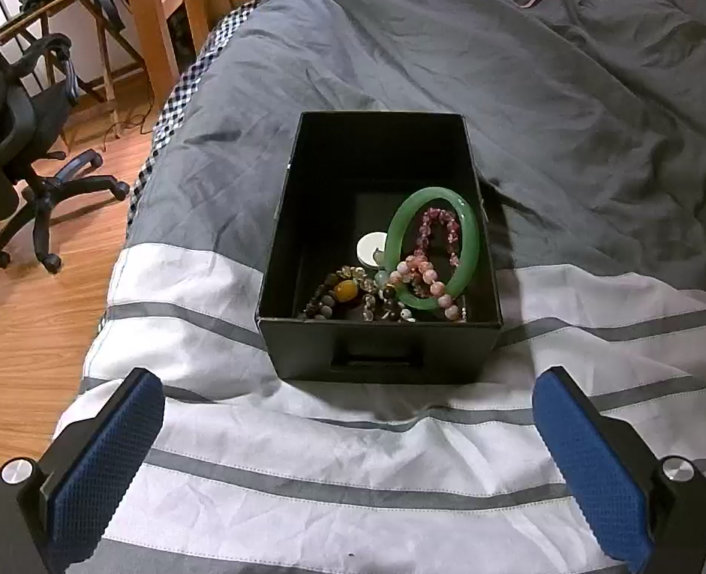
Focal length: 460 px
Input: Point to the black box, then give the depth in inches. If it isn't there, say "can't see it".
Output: <379, 350>, 9 inches
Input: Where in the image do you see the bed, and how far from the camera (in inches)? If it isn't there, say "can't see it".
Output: <356, 500>, 8 inches
